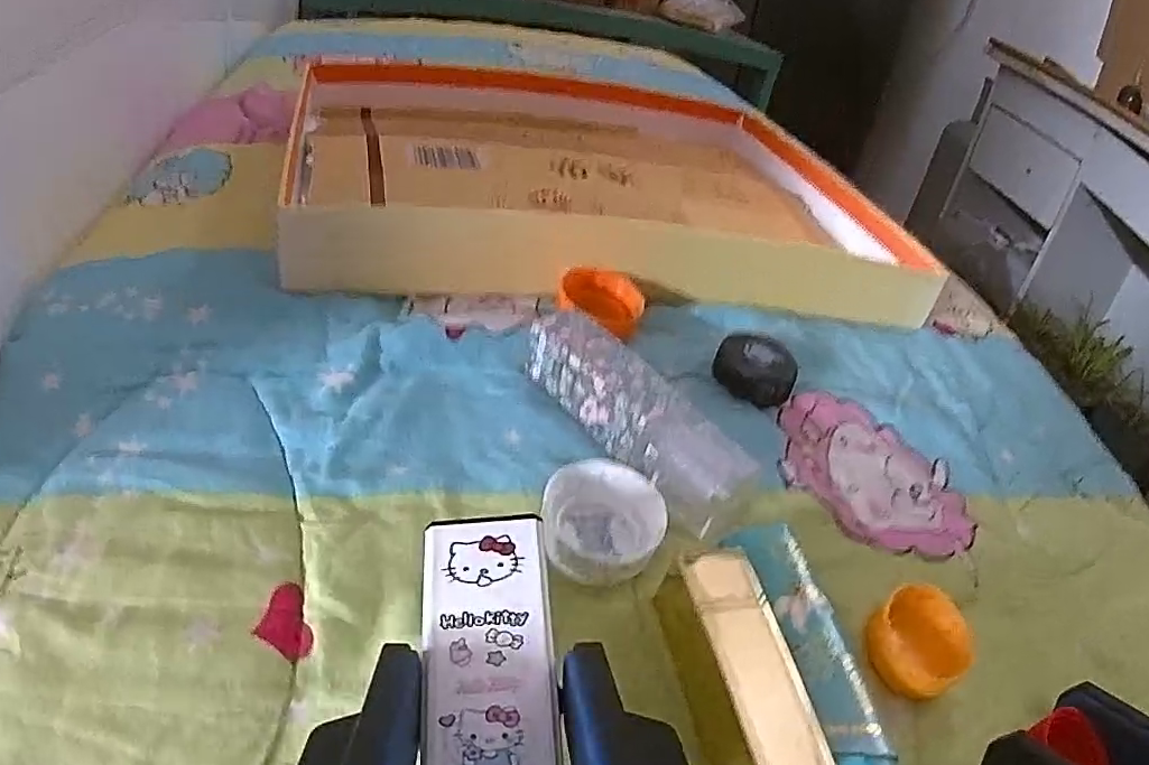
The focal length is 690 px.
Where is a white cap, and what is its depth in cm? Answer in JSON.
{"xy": [602, 519], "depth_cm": 16.8}
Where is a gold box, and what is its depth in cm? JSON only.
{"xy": [746, 673], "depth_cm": 13.2}
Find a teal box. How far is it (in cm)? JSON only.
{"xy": [824, 679], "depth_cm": 13.8}
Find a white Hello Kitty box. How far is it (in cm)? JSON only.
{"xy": [493, 712], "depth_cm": 11.4}
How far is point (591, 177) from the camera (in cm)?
32.1
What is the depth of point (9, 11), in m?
0.16
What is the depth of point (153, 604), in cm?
13.8
